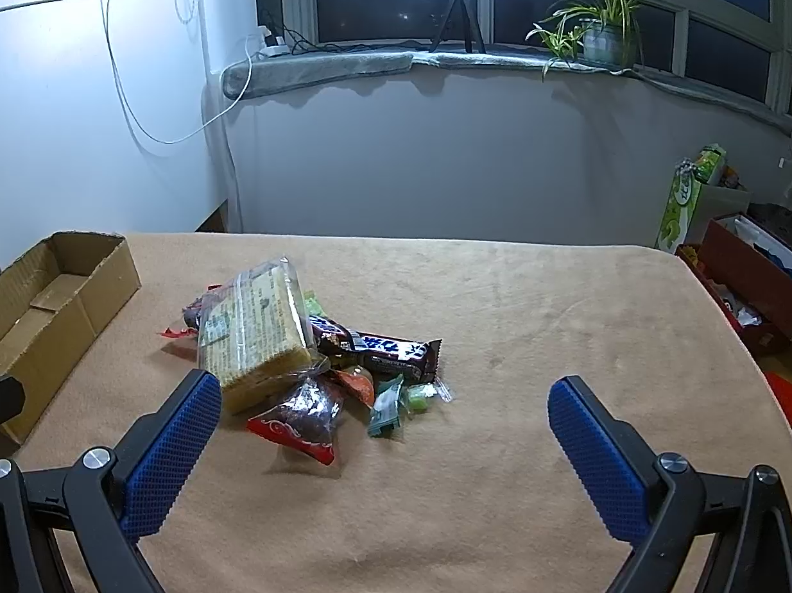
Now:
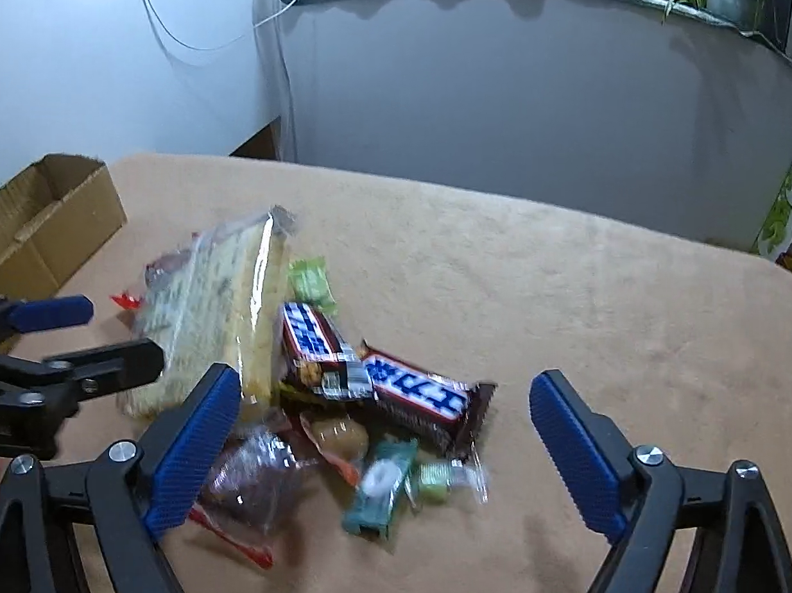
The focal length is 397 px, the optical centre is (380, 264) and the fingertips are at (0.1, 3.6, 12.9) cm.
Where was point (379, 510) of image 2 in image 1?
[390, 413]
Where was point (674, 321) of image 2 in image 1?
[559, 294]
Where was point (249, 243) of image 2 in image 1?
[276, 276]
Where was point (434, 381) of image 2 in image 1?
[403, 343]
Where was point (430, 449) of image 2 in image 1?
[410, 379]
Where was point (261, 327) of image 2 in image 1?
[300, 320]
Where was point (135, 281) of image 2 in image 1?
[174, 320]
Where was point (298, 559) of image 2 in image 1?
[345, 461]
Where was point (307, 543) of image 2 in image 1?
[348, 451]
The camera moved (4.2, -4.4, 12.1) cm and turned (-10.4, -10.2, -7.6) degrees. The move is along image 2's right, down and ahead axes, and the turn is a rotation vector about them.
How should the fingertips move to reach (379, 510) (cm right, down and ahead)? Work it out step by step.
In image 1: (390, 413)
Lens distortion: too large to triangulate
Depth ≈ 13.8 cm
Right of the camera ≈ -0.1 cm
Down from the camera ≈ 10.0 cm
Offset = (right, down, depth) − fingertips = (-0.1, 10.0, 13.8) − (0.1, 3.6, 12.9) = (-0.2, 6.4, 0.9) cm
Between the fingers? no
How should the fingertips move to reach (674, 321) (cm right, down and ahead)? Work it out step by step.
In image 1: (559, 294)
Lens distortion: too large to triangulate
Depth ≈ 21.0 cm
Right of the camera ≈ 19.6 cm
Down from the camera ≈ 3.8 cm
Offset = (right, down, depth) − fingertips = (19.6, 3.8, 21.0) − (0.1, 3.6, 12.9) = (19.5, 0.2, 8.1) cm
Between the fingers? no
